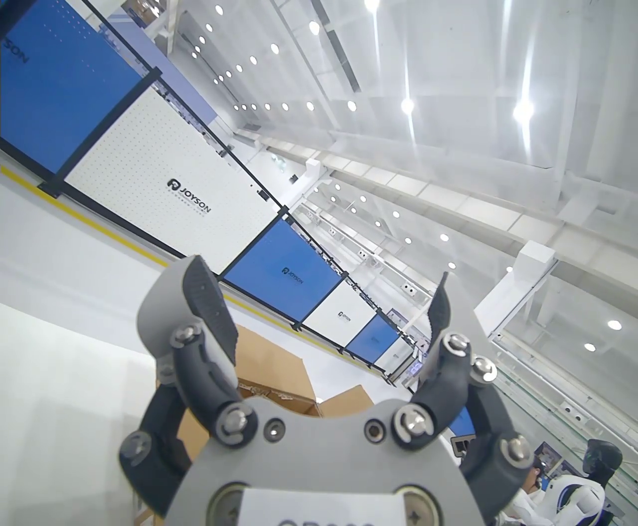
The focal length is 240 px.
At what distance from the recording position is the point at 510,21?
2.622 metres

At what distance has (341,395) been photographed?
540 mm

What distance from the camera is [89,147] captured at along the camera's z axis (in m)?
1.594

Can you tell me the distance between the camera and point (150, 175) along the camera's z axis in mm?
1850

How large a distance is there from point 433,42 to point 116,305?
5.115 m

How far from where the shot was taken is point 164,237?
2108mm

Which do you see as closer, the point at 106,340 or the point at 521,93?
the point at 106,340

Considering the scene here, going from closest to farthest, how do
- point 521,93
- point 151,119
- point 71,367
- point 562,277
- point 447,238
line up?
point 71,367, point 151,119, point 521,93, point 562,277, point 447,238

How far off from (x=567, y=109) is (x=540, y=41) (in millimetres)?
952

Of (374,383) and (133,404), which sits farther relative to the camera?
(374,383)

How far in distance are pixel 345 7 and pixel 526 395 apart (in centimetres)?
993.7

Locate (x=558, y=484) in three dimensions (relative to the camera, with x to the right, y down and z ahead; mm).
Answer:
(1421, 1356, 1218)

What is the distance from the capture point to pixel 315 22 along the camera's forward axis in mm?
4320

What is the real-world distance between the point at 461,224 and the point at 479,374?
20.540ft

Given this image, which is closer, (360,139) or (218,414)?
(218,414)

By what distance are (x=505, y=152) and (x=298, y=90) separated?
5081mm

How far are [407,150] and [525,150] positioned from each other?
7.584ft

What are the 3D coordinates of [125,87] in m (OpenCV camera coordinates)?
(-1.403, -1.228, 1.543)

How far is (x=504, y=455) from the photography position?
5.7cm

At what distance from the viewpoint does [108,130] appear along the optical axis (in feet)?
5.268

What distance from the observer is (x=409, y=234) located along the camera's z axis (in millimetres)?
6989

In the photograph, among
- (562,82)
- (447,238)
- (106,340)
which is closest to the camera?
(106,340)

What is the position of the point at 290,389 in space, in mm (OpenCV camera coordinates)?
(-73, 269, 498)
